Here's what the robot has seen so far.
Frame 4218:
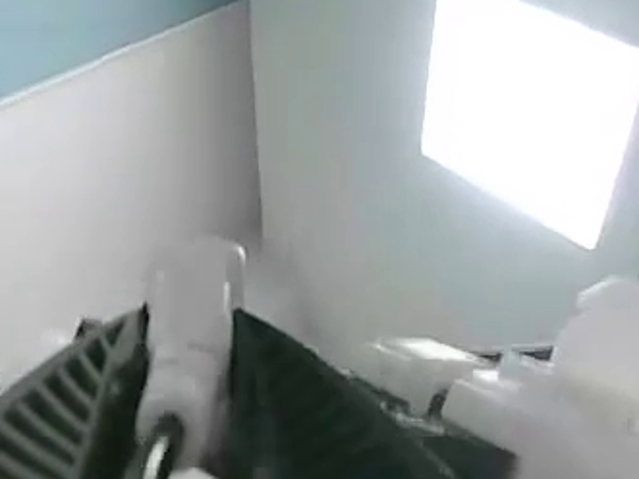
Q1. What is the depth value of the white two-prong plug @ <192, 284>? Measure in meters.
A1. 0.12

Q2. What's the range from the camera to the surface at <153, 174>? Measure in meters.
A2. 2.79

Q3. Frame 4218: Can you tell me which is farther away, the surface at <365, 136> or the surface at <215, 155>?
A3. surface at <215, 155>

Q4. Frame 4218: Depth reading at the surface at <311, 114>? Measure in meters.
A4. 2.64

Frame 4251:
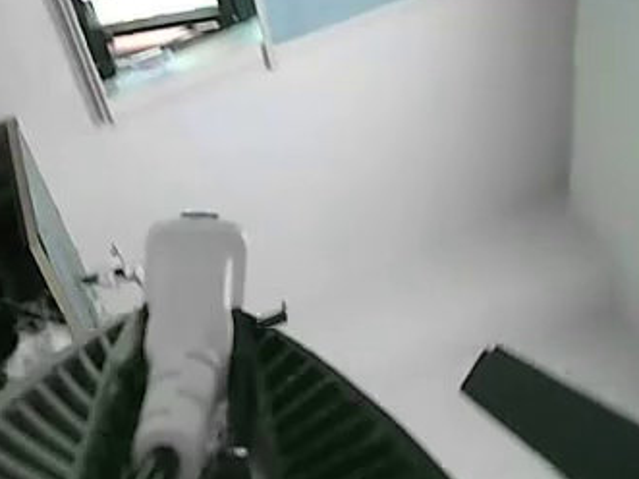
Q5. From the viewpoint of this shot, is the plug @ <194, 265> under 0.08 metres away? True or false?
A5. False

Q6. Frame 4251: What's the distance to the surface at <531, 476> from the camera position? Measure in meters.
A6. 2.65

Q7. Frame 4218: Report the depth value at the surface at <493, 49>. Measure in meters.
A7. 1.92

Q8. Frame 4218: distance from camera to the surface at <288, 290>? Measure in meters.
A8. 3.29

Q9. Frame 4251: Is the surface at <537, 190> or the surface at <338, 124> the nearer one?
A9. surface at <338, 124>

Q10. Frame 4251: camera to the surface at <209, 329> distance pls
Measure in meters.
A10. 0.12

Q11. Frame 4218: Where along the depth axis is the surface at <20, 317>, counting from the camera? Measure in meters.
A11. 2.77

